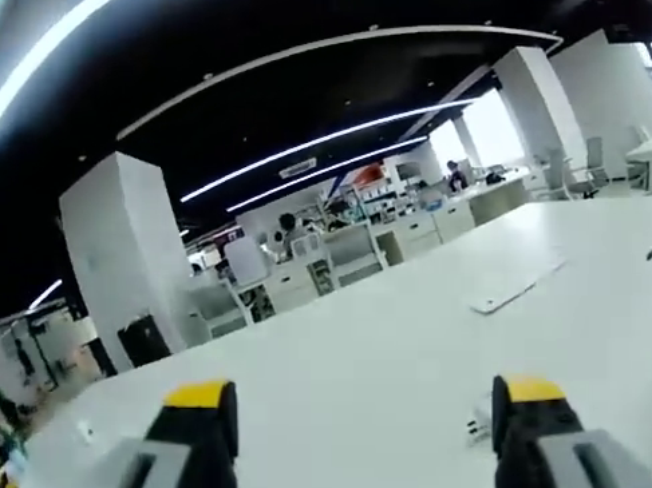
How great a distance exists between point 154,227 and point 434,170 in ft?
16.424

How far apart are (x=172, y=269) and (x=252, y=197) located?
2455 mm

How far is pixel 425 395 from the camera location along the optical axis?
1.013 feet

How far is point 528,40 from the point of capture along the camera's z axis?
2844 millimetres

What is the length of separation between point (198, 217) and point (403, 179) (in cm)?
379.6

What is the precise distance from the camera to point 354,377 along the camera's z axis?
427mm

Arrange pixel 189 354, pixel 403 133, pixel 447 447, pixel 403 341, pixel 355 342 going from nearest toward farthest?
1. pixel 447 447
2. pixel 403 341
3. pixel 355 342
4. pixel 189 354
5. pixel 403 133

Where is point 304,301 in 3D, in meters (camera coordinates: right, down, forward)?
(-0.192, 0.500, 2.433)

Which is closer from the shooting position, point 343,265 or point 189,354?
point 189,354

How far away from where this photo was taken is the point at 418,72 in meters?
3.620

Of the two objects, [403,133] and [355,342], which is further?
[403,133]

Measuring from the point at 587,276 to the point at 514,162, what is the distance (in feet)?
19.328

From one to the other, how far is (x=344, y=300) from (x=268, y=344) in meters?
0.286

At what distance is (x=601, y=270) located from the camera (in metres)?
0.320

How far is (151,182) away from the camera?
2956mm

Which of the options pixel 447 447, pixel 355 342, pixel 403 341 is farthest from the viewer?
pixel 355 342

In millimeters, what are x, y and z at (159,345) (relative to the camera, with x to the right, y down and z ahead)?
(-1580, 919, 2187)

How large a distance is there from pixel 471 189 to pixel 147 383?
142.63 inches

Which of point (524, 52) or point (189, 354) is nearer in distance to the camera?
point (189, 354)

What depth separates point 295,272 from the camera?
95.13 inches

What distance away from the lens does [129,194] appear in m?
2.377

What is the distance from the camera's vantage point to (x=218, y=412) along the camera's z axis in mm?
81

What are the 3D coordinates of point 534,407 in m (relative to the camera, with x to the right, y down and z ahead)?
(0.064, 0.052, 0.060)
